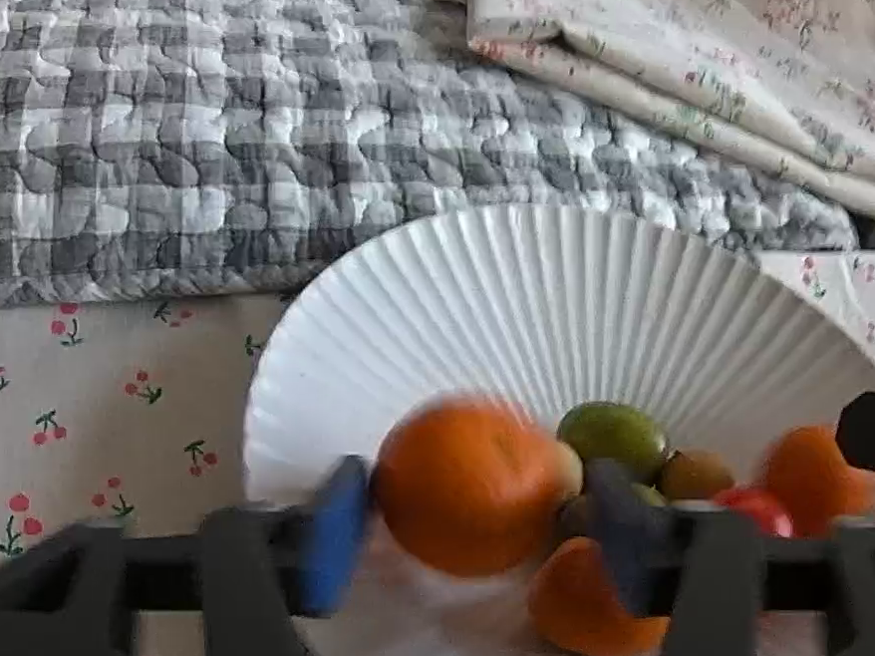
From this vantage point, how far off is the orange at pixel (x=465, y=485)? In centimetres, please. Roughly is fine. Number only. 14
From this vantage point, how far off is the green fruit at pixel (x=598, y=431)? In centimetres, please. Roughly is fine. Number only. 22
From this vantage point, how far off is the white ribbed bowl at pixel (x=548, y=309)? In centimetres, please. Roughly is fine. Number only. 26
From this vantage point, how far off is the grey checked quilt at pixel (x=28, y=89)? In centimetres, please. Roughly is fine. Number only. 24
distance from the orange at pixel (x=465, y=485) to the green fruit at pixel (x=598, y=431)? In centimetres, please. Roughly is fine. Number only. 9
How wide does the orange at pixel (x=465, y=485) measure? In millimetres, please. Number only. 37
